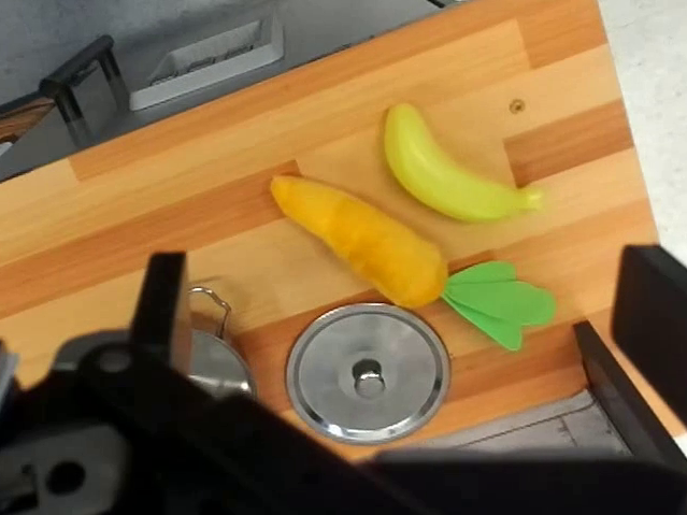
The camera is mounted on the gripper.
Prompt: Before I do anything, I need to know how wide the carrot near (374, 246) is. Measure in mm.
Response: Around 34 millimeters, I'd say.

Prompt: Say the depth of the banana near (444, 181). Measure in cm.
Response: Roughly 41.8 centimeters from the viewpoint.

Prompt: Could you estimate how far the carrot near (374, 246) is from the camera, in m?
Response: I'd estimate 0.411 meters.

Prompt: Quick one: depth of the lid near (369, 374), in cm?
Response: Somewhere near 45.9 centimeters.

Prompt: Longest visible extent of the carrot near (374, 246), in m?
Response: Roughly 0.107 meters.

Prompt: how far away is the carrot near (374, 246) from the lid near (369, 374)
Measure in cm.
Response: Roughly 9.1 centimeters.

